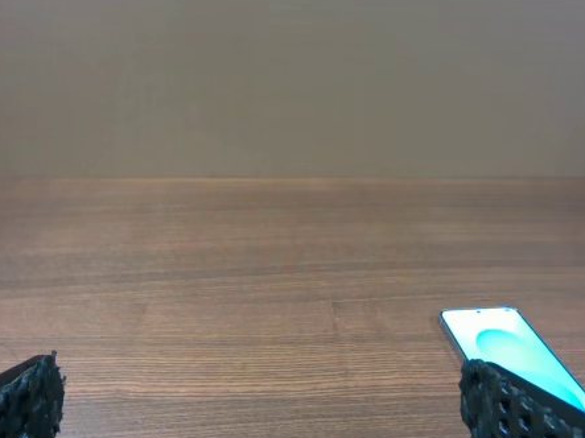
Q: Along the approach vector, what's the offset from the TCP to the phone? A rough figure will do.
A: 20 centimeters
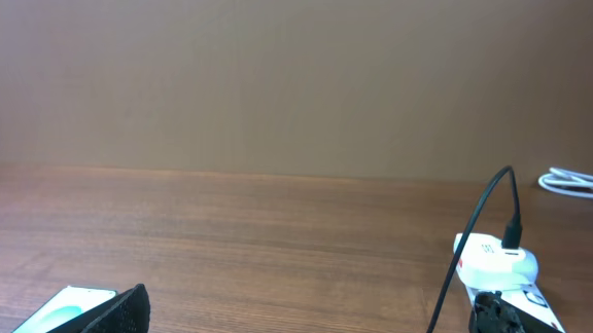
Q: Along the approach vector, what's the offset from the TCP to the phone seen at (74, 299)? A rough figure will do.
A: 20 centimeters
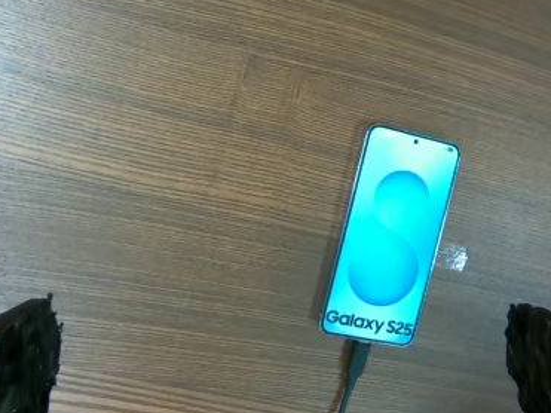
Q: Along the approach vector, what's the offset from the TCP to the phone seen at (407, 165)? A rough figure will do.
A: 22 centimeters
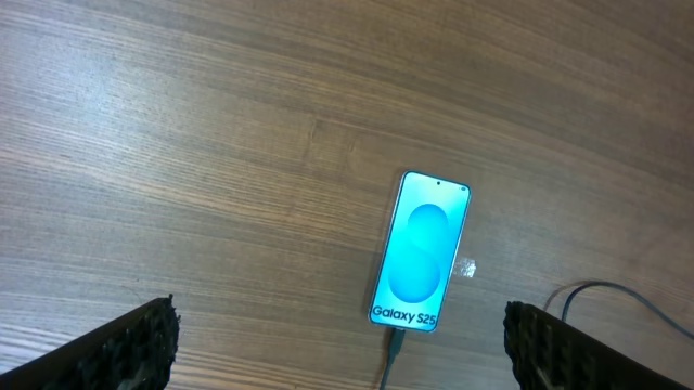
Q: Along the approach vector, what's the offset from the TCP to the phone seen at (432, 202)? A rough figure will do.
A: 22 centimeters
